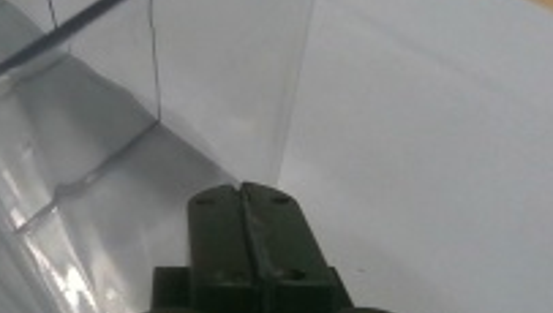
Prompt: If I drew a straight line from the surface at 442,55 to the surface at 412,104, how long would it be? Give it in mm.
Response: My estimate is 23 mm.

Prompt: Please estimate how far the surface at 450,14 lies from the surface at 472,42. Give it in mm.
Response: Somewhere around 13 mm.

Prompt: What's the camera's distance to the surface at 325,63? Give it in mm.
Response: Maybe 179 mm.

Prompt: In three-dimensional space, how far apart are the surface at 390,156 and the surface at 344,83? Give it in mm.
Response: Estimated: 27 mm.

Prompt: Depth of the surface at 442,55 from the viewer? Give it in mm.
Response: The depth is 186 mm.

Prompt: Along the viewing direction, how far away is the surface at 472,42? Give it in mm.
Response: About 190 mm.

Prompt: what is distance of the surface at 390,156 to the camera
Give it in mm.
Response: 160 mm or so.

